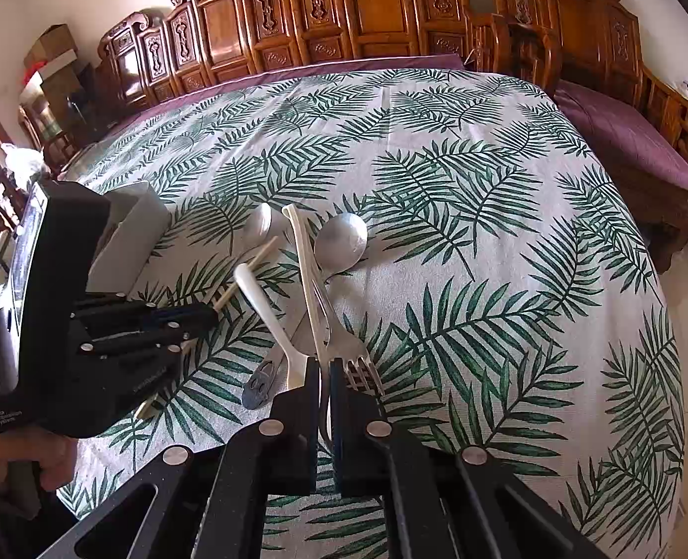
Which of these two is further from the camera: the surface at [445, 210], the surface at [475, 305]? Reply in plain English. The surface at [445, 210] sits farther back.
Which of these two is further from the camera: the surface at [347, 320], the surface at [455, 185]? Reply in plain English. The surface at [455, 185] sits farther back.
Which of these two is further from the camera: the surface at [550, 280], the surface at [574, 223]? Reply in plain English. The surface at [574, 223] sits farther back.
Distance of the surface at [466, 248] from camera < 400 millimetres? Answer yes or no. yes
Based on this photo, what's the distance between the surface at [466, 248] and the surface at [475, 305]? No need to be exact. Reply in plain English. Just about 53 millimetres.
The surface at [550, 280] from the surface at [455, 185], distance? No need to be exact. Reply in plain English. 130 millimetres or so.
